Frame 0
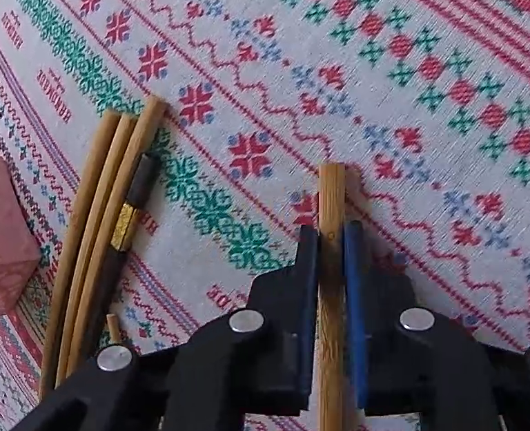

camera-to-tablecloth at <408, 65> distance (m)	0.113
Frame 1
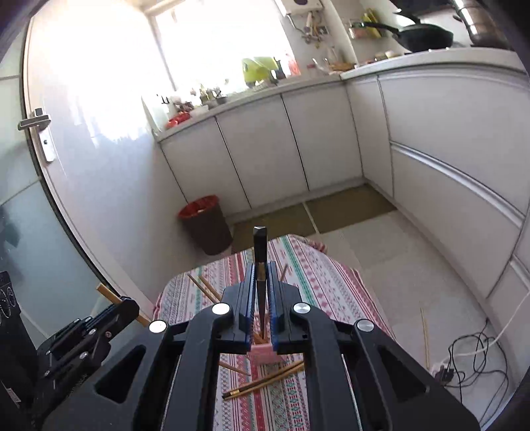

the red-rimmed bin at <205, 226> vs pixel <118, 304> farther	red-rimmed bin at <205, 226>
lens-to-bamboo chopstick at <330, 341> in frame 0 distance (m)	0.130
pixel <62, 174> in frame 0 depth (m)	0.189
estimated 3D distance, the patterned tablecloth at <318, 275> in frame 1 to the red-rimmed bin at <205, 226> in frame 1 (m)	0.781
